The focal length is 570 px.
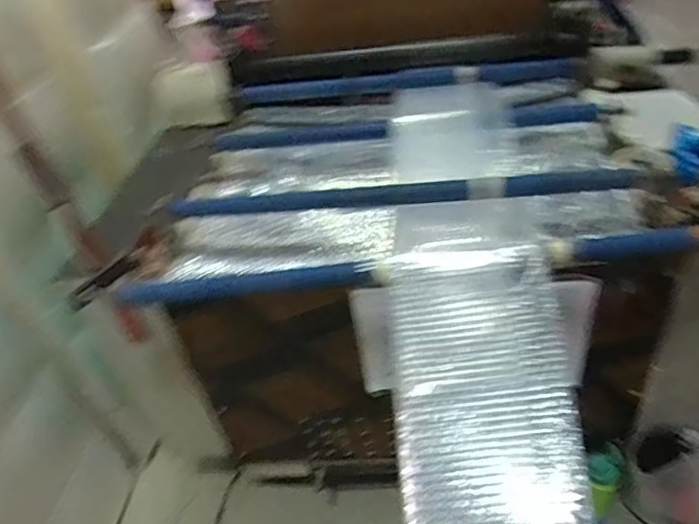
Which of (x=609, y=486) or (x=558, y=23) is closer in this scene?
(x=609, y=486)

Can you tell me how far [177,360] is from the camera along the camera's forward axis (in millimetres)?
1203

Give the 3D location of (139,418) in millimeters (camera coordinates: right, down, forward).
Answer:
(-532, 402, 1477)

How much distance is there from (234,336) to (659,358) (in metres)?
0.864

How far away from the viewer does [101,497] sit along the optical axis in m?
1.406

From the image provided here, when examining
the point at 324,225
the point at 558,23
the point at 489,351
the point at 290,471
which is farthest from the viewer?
the point at 558,23

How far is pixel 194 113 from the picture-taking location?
1.631 metres

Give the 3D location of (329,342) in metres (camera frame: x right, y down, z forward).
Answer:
(-0.037, 0.162, 1.130)

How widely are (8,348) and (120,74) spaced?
30.56 inches

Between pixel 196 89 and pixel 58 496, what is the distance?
1.051 metres

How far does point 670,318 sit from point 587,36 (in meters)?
0.967

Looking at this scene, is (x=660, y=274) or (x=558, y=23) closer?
(x=660, y=274)

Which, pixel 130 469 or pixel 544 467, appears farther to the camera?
pixel 130 469

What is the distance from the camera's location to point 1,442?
1238mm

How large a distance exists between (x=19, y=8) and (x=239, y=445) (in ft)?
3.646

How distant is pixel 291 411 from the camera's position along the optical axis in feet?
4.178

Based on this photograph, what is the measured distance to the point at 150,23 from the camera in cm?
192.0

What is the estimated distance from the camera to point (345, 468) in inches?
55.00

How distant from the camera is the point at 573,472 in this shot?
25.10 inches

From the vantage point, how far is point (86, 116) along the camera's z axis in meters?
1.573

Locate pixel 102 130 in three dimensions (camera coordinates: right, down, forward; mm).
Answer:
(-655, -344, 1631)

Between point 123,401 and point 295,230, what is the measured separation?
27.39 inches

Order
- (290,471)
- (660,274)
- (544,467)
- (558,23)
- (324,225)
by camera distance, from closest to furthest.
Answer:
(544,467)
(660,274)
(324,225)
(290,471)
(558,23)
